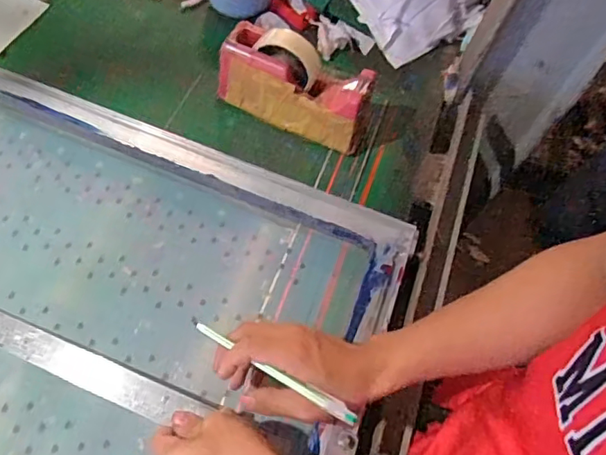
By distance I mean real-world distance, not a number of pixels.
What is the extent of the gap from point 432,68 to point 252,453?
1.924 ft

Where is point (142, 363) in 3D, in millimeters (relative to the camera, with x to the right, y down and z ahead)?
(-166, 138, 557)

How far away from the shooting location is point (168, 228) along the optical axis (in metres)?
0.63

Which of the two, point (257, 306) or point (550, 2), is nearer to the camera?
point (257, 306)

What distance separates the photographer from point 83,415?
1.743 feet

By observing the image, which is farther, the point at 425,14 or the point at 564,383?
the point at 425,14

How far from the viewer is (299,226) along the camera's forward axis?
63.9cm

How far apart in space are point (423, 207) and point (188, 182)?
297mm

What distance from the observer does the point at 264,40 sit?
628 mm

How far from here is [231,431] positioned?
18.04 inches

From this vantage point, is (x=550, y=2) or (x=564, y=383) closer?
(x=564, y=383)

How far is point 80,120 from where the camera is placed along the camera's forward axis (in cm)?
65.8

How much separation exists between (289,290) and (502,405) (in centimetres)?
24.2

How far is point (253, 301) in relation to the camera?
0.60 m

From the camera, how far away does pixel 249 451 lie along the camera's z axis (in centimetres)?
44.6

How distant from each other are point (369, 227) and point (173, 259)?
0.23 m

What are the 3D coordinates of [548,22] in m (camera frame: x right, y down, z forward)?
(0.314, -0.264, 0.685)

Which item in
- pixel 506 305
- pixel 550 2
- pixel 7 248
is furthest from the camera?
pixel 550 2

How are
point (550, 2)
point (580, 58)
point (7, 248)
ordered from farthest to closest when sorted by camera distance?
point (580, 58), point (550, 2), point (7, 248)

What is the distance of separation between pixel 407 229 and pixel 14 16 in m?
0.65

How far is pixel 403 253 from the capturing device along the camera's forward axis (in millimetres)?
616

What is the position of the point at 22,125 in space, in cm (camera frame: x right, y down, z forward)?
(-36.2, -13.1, 66.0)

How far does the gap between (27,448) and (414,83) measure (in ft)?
2.14
